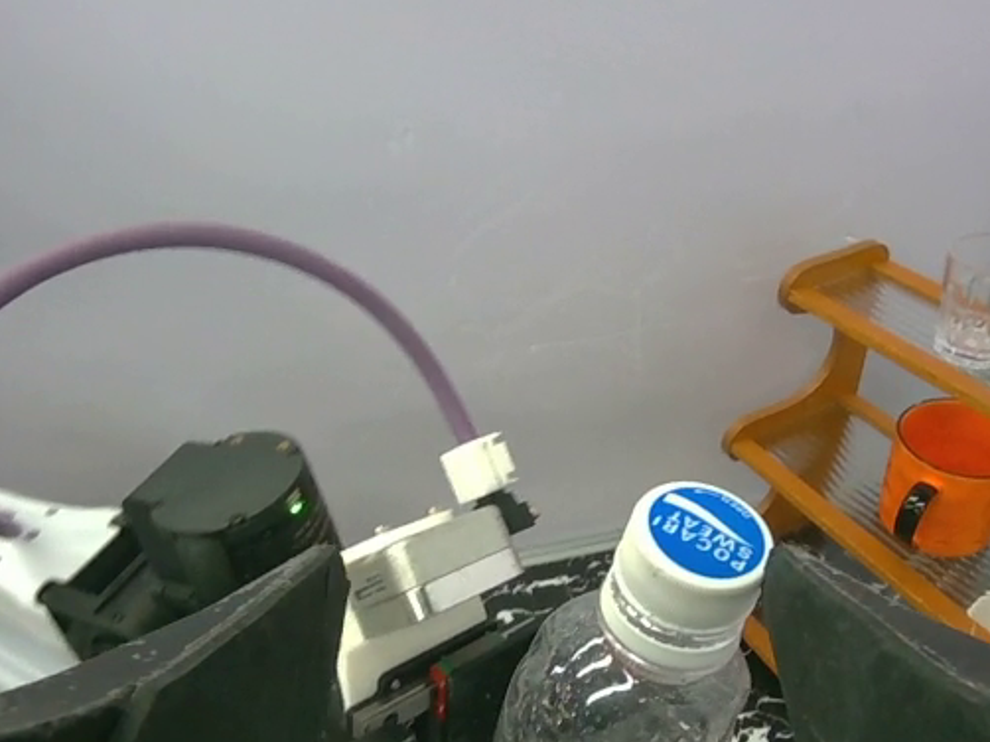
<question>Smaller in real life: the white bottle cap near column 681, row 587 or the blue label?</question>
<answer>The blue label</answer>
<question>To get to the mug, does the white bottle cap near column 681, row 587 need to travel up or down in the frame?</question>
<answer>Up</answer>
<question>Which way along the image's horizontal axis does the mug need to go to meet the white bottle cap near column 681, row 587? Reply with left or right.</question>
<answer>Left</answer>
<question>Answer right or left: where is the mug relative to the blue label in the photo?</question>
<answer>Right</answer>
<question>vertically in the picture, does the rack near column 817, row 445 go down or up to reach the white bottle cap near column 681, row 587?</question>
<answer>Down</answer>
